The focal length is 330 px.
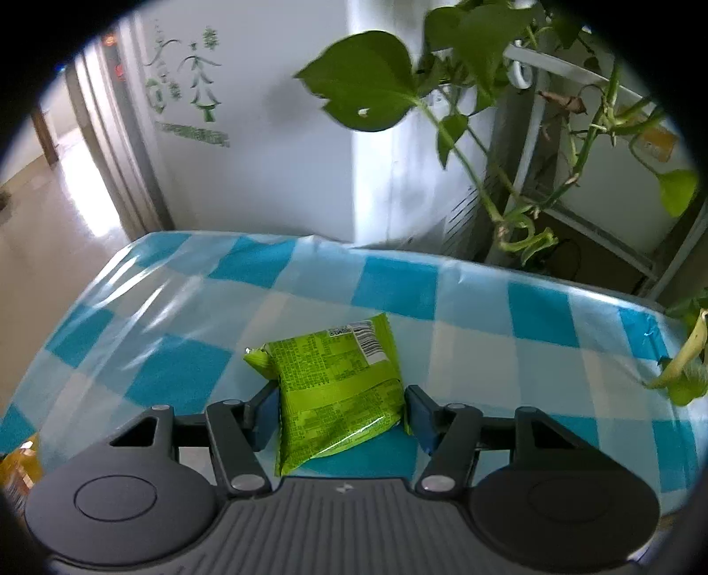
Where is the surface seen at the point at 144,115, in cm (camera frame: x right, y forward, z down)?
(-32.6, 40.2, -30.8)

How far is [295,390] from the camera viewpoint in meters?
0.125

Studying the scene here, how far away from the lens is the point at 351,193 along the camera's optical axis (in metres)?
0.217

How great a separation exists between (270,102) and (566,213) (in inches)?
15.09

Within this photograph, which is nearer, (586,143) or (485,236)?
(586,143)

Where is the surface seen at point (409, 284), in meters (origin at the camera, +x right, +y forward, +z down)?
(0.047, 0.227, -0.013)

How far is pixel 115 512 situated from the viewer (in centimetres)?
3.8

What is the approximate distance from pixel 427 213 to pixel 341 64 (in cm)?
21.4

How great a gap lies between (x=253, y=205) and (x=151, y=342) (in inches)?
7.10

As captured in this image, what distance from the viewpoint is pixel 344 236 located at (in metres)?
0.251

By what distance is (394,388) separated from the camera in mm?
130

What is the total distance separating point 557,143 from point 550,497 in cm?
45.8

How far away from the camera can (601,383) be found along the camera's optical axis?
0.534 ft

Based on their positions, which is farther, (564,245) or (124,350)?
(564,245)

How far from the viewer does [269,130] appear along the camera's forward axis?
227 mm

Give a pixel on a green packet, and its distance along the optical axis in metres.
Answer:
[336, 389], 0.127 metres

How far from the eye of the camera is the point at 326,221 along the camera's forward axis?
0.255 m

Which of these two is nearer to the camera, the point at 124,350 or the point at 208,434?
the point at 208,434
